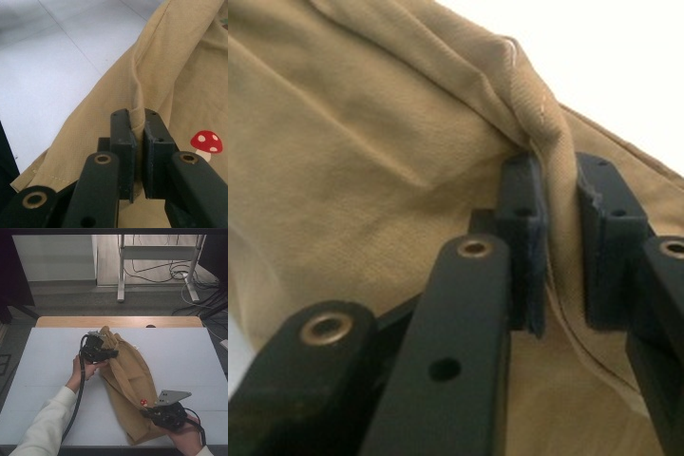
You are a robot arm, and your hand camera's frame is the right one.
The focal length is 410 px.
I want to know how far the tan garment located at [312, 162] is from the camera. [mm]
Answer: about 121 millimeters
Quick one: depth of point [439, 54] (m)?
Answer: about 0.118 meters
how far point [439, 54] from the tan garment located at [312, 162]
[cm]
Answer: about 4.6 centimeters
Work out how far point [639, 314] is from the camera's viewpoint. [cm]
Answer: about 7.9 centimeters
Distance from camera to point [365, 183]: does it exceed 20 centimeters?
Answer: nope
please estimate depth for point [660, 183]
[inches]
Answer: about 8.4 inches
